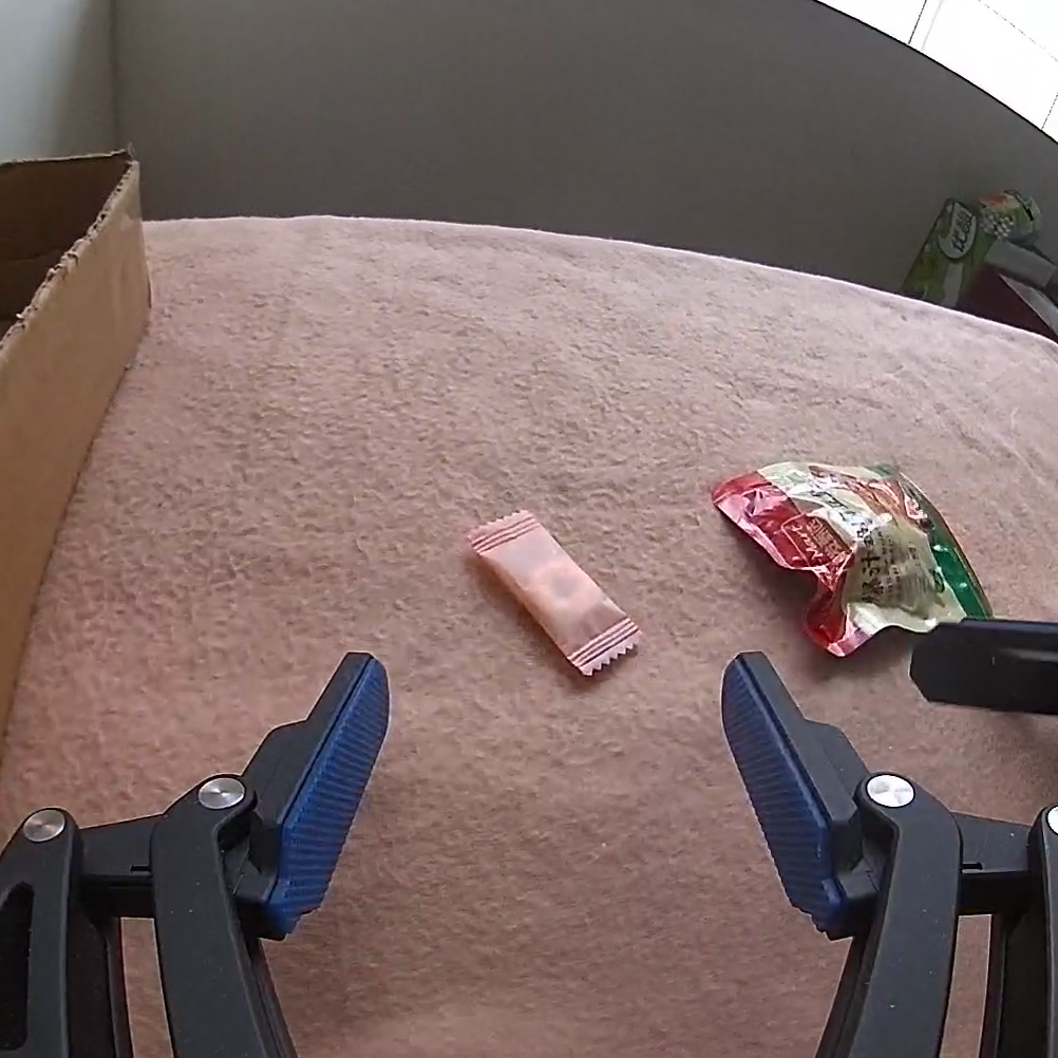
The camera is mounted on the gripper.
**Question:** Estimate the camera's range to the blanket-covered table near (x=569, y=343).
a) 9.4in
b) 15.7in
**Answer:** a)

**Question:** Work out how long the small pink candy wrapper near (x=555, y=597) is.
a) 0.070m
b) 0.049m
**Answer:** b)

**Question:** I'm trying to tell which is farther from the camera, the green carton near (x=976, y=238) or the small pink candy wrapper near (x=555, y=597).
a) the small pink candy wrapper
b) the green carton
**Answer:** b)

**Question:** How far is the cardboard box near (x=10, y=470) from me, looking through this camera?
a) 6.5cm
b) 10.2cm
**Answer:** b)

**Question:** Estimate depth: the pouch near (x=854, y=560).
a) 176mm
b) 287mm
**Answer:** a)

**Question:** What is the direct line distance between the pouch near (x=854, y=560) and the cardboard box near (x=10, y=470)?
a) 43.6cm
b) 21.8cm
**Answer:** b)

